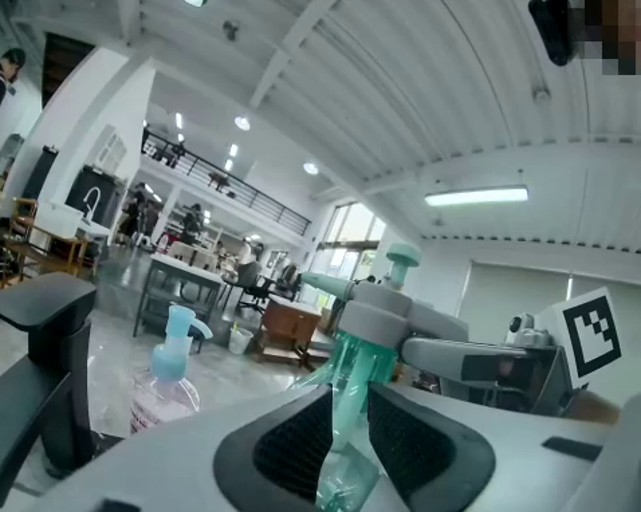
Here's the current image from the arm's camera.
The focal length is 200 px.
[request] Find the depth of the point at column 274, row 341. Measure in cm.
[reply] about 236.3 cm
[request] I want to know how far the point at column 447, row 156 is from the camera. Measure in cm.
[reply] about 191.7 cm
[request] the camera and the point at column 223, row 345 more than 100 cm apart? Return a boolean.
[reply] true
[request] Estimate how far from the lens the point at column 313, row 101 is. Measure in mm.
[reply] about 2024 mm
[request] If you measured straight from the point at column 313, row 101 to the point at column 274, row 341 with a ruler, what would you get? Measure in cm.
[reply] about 282.8 cm
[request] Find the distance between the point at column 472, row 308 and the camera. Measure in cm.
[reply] about 283.1 cm
